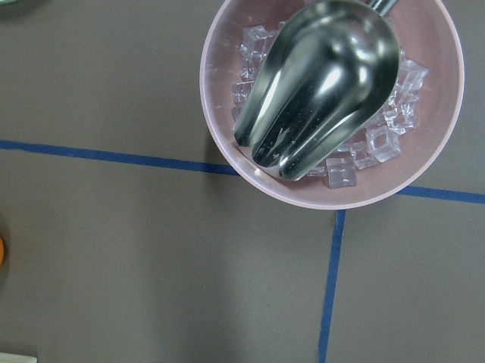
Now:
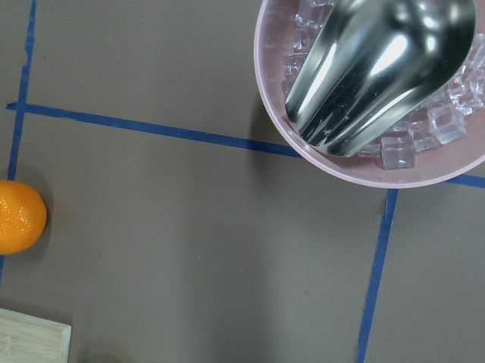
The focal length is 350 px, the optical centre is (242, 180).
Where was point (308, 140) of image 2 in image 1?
[258, 164]
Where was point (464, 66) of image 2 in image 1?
[395, 91]
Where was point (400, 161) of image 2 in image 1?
[344, 180]
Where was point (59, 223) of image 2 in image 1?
[17, 256]
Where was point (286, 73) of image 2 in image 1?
[235, 101]
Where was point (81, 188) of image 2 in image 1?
[38, 219]
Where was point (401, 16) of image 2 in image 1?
[336, 48]
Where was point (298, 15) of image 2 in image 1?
[243, 45]
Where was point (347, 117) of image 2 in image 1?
[294, 141]
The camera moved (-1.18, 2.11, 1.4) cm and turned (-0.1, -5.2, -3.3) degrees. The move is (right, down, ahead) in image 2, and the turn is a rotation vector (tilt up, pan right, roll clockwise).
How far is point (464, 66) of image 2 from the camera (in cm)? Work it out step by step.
Match in image 1: (395, 91)
Lens distortion: small
Corrected for the turn = (395, 91) rotated by (0.1, 5.2, 3.3) degrees = (440, 97)
Shift in y = 97 - 66 = 31 px
Pixels from centre = 97 - 180 = -83 px
Depth = (focal length * move down - pixels from centre * move ahead) / shift = (350 * 2.11 - (-83) * 1.4) / 31 = (738.5 - (-116.2)) / 31 = 854.7 / 31 = 27.6 cm
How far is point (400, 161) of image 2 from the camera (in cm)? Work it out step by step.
Match in image 1: (344, 180)
Lens distortion: small
Corrected for the turn = (344, 180) rotated by (0.1, 5.2, 3.3) degrees = (379, 186)
Shift in y = 186 - 161 = 25 px
Pixels from centre = 186 - 180 = 6 px
Depth = (focal length * move down - pixels from centre * move ahead) / shift = (350 * 2.11 - 6 * 1.4) / 25 = (738.5 - 8.4) / 25 = 730.1 / 25 = 29.2 cm
